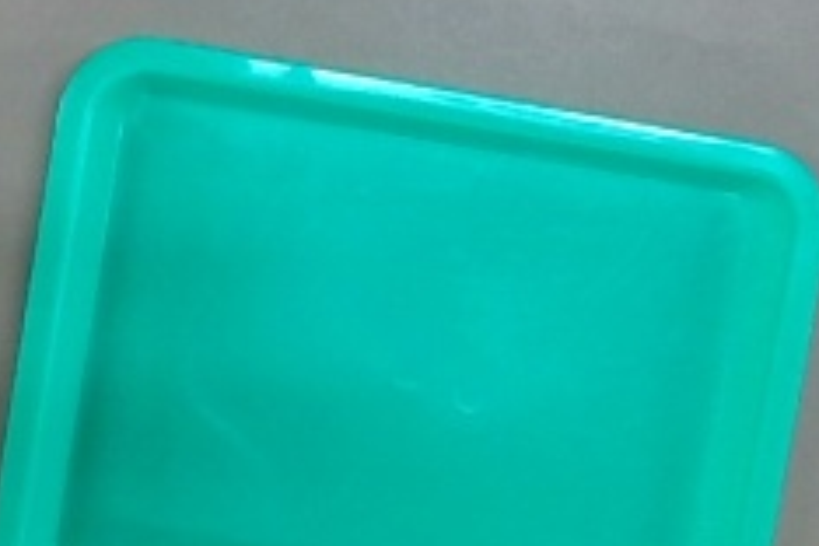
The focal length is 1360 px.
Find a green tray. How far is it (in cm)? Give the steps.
Pixel: (404, 397)
Endpoints: (25, 330), (785, 456)
Apparent size = sqrt((785 - 25)^2 + (456 - 330)^2) = 770 px
Actual size: about 33.2 cm
Depth = focal length * actual size / apparent size = 1360 * 33.2 / 770 = 58.6 cm
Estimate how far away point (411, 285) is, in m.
0.60
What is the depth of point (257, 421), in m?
0.61
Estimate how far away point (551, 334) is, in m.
0.61
